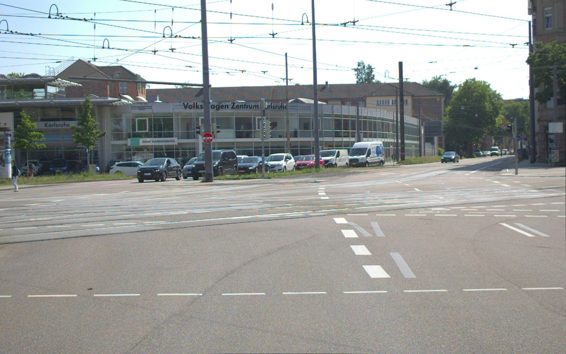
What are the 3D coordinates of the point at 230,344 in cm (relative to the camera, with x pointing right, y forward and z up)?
(-42, 833, -140)

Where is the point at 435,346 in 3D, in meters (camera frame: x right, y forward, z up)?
(1.26, 8.25, -1.40)

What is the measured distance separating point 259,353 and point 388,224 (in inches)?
532

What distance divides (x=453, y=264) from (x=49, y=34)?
19.7 m

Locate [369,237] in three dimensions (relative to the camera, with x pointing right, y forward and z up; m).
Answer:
(1.64, 18.68, -1.19)

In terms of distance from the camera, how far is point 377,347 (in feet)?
26.7

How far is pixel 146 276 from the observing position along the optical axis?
1297cm

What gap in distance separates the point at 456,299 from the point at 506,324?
5.62 ft

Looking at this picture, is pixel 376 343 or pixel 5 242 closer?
pixel 376 343

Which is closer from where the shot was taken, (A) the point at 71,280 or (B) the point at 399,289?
(B) the point at 399,289

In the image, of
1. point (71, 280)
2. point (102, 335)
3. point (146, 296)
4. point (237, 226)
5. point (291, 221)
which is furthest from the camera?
point (291, 221)

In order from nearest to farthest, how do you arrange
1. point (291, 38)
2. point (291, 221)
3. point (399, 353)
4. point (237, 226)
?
1. point (399, 353)
2. point (237, 226)
3. point (291, 221)
4. point (291, 38)

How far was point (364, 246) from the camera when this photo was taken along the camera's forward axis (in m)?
17.2

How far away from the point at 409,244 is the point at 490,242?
150cm

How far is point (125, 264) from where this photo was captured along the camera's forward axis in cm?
1458

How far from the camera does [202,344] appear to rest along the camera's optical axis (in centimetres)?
831

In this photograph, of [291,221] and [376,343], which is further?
[291,221]

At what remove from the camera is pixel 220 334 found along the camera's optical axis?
28.9 feet

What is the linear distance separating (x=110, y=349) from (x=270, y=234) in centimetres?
1125

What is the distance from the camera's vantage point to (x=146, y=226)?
2121cm

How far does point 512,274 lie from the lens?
13.3 metres

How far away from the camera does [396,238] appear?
61.2 ft

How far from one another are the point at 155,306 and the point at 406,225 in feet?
37.0
